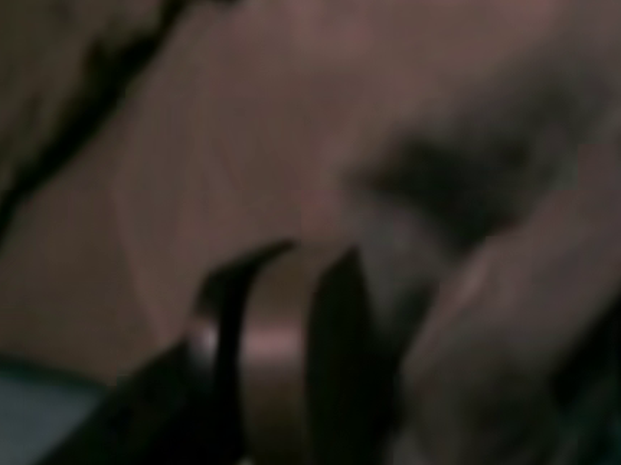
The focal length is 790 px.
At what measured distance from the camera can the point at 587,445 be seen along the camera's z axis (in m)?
0.131

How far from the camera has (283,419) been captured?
8.4 cm

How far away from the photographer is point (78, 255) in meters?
0.279

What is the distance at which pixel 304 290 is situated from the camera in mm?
90

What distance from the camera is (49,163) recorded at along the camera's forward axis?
31.5cm

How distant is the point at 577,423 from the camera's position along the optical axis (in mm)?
129

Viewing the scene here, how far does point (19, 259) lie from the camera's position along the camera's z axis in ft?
1.022
